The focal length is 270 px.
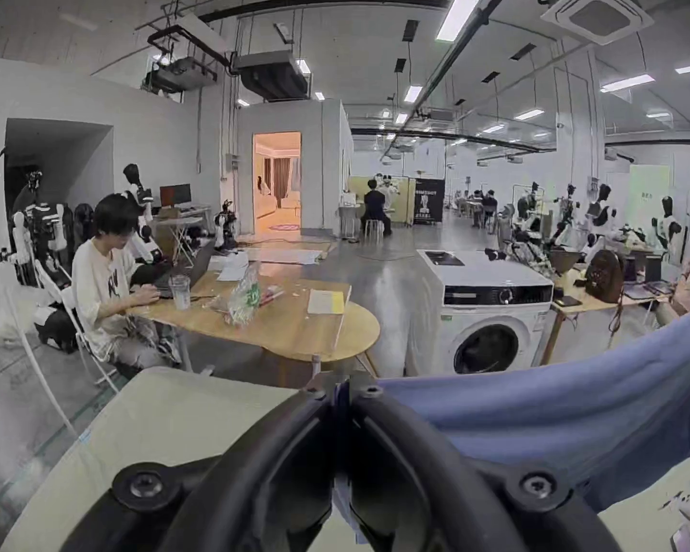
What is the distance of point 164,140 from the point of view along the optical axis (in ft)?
12.959

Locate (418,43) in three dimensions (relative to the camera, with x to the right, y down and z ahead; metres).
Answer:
(1.972, -5.932, 5.185)

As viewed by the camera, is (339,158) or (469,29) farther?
(339,158)

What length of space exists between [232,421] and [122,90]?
16.603 ft

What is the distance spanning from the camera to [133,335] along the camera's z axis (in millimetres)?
1113

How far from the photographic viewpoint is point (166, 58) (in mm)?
3039

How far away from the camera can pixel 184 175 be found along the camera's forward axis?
466.3cm

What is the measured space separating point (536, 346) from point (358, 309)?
1131mm

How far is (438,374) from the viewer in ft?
4.027

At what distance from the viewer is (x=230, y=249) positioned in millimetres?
3383

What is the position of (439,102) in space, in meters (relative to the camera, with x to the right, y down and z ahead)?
(2.829, -5.033, 6.678)

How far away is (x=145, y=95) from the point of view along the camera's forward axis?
3237mm

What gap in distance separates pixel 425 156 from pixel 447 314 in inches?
272.22

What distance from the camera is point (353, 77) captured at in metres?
6.449

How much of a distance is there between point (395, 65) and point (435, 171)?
337.0 centimetres

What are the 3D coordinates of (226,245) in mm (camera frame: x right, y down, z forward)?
(-1531, -379, 3319)

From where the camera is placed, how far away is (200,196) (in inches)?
199.01

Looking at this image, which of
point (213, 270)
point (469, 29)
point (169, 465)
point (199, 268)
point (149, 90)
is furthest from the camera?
point (149, 90)

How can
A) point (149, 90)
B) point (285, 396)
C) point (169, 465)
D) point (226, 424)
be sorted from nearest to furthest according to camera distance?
point (169, 465), point (226, 424), point (285, 396), point (149, 90)

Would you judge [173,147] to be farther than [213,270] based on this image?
Yes

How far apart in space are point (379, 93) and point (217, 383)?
26.912 feet

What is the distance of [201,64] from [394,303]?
515.0cm

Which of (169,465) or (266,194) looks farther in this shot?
(266,194)
